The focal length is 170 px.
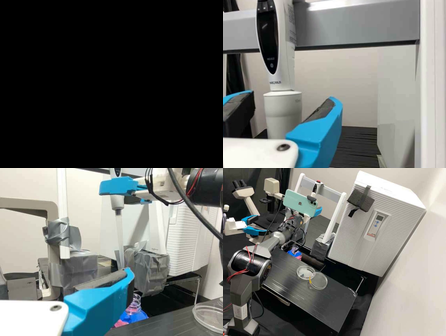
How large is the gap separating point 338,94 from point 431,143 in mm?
605

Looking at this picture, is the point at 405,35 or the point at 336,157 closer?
the point at 405,35

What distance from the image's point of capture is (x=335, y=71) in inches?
28.63

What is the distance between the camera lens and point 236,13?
22.1cm

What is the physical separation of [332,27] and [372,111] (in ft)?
1.895

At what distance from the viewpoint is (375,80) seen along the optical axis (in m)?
0.684

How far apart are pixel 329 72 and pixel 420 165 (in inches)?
23.94

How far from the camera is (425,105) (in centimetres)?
14.3

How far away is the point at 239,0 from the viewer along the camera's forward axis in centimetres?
84.1

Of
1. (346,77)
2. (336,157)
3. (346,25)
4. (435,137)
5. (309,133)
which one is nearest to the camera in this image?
(309,133)

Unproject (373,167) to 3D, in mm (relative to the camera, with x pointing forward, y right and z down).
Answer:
(483, 108, 233)

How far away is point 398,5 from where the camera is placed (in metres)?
0.160

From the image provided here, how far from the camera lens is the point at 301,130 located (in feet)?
0.256

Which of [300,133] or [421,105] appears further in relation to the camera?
[421,105]

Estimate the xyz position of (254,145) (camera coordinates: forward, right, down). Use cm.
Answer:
(6.4, -2.9, 2.2)

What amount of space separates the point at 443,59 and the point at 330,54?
59.5cm

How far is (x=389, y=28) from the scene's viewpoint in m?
0.164

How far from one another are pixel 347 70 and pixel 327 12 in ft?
1.755

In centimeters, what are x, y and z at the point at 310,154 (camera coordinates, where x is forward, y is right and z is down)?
(6.6, -0.9, 2.7)

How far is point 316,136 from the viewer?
7.4 centimetres

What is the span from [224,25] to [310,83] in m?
0.552

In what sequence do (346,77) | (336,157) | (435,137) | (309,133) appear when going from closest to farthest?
(309,133) → (435,137) → (336,157) → (346,77)

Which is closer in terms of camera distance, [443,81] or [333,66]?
[443,81]
